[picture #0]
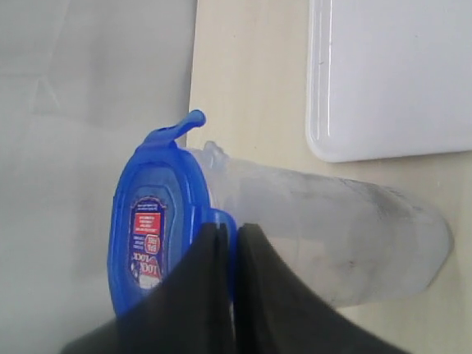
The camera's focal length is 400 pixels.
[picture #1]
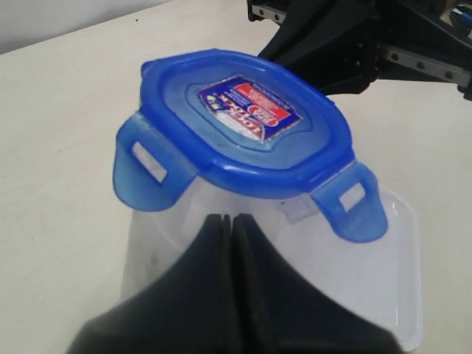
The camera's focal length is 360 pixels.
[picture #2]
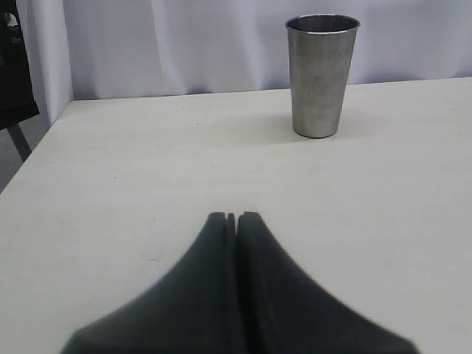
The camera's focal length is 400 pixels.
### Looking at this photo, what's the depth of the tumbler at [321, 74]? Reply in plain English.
47.5 centimetres, roughly.

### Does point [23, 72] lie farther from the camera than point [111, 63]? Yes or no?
Yes.

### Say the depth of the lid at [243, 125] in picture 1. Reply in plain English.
Around 13.4 centimetres.

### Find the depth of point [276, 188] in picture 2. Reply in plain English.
Looks like 44.7 centimetres.

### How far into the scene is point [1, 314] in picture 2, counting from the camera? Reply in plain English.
Roughly 33.4 centimetres.

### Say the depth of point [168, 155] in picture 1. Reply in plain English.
About 12.2 centimetres.

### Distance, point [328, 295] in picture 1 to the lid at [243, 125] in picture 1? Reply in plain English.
I'd say 22.4 centimetres.

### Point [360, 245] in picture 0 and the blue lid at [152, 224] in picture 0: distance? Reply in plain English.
They're about 10.3 centimetres apart.

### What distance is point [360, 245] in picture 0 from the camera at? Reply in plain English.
It's roughly 20.1 centimetres from the lens.

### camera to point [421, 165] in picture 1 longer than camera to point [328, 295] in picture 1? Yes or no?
Yes.

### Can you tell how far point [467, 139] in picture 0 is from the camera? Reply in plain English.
Approximately 23.5 centimetres.

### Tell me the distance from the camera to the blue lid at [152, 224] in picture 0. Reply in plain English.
Estimated at 16.4 centimetres.

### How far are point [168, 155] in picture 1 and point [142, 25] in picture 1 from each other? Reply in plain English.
Estimated: 52.9 centimetres.

